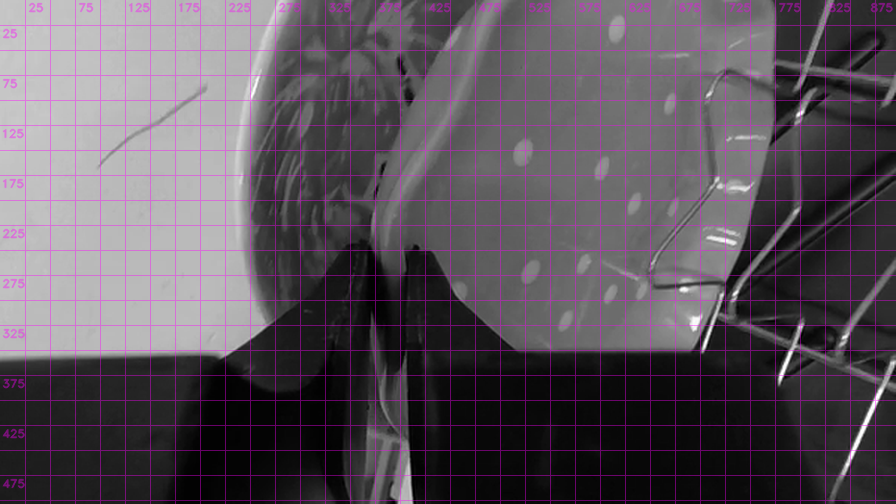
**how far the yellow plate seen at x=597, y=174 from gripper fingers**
The fingertips are 3.2 inches from the yellow plate seen at x=597, y=174.

